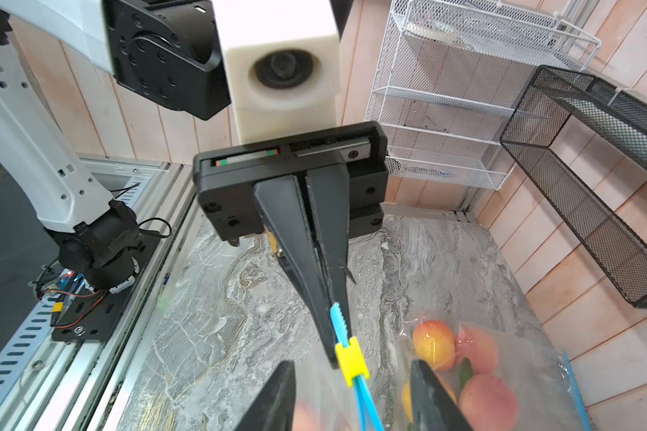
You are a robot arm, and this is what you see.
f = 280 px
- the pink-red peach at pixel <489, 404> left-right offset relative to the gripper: right by 7.3in
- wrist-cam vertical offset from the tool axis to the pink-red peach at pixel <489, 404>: down by 12.4in
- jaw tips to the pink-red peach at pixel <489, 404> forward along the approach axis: 7.3in
